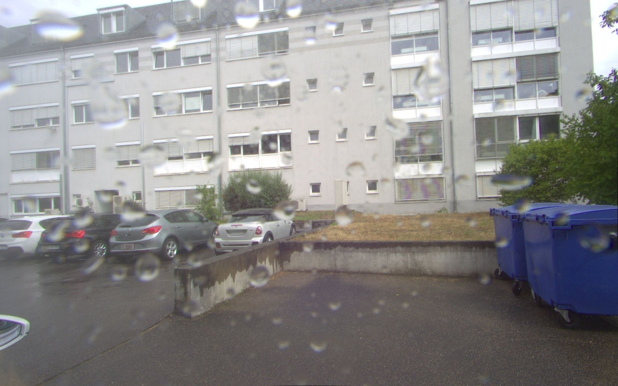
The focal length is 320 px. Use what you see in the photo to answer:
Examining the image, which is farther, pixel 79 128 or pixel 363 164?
pixel 79 128

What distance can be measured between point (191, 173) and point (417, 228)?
1562 cm

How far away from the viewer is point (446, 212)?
16216 mm

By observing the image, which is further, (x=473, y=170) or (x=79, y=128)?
(x=79, y=128)

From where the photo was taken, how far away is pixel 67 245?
9.48 metres

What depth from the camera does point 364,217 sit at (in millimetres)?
15026

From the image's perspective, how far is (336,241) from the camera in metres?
7.09

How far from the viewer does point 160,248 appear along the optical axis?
9031 mm

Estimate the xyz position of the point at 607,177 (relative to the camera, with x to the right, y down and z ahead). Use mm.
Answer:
(7221, -503, 7664)

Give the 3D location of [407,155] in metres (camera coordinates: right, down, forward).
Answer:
(5.62, -2.40, 18.19)

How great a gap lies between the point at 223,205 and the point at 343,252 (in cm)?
1347

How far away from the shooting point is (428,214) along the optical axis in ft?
51.8

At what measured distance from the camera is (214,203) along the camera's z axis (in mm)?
18221

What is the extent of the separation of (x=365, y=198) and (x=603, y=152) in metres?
11.4

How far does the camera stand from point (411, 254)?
20.4ft

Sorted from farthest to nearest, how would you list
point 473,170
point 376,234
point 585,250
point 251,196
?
point 473,170
point 251,196
point 376,234
point 585,250

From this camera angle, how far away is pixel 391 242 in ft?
22.5

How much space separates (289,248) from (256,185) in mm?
8274

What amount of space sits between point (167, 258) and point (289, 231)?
3971mm

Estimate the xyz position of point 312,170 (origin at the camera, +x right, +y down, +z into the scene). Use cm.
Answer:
(19, -163, 1910)

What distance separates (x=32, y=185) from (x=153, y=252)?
20429 mm

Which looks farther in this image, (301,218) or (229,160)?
(229,160)

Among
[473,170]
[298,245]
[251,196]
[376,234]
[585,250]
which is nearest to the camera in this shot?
[585,250]
